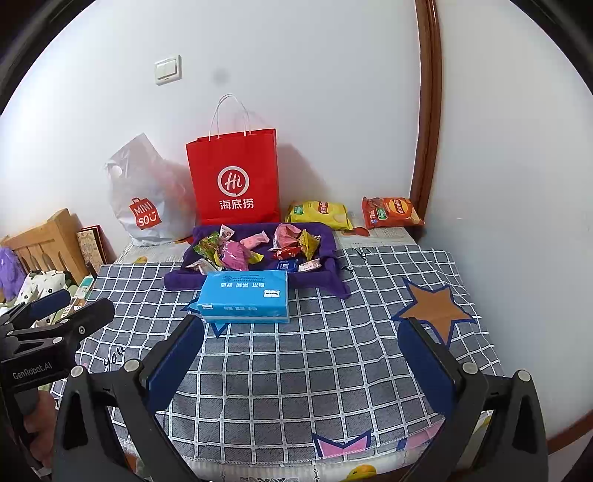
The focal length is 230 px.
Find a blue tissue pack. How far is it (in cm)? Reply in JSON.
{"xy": [247, 297], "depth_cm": 36.5}
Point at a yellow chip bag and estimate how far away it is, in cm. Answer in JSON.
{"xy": [321, 214], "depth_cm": 64.0}
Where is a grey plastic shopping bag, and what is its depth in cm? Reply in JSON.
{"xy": [145, 200], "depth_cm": 49.5}
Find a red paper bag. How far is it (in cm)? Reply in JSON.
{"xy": [234, 177], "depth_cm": 54.3}
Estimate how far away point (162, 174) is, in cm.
49.8
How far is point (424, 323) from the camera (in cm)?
36.7
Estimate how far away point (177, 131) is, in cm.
54.8
